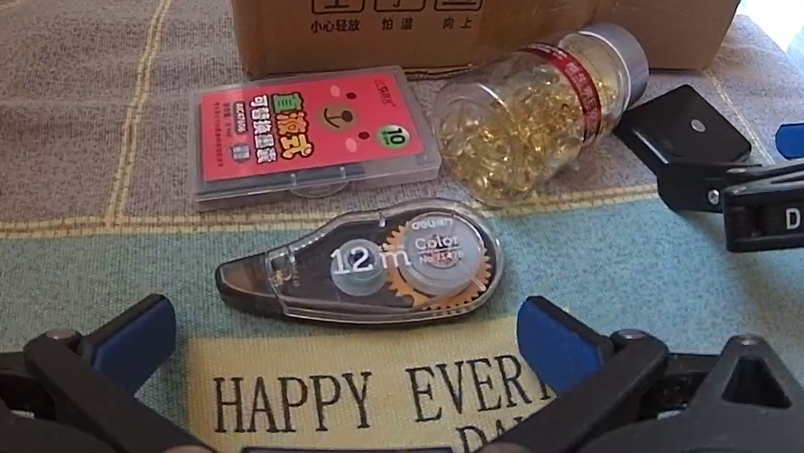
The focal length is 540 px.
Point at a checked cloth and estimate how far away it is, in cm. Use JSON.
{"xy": [13, 91], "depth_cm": 20.7}
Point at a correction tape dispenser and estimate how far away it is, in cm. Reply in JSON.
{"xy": [364, 269], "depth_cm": 15.8}
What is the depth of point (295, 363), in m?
0.148
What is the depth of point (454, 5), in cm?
20.4
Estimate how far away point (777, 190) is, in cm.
12.1
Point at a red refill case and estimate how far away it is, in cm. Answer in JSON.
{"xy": [312, 138], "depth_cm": 19.1}
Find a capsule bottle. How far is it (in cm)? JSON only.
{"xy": [540, 117], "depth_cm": 16.7}
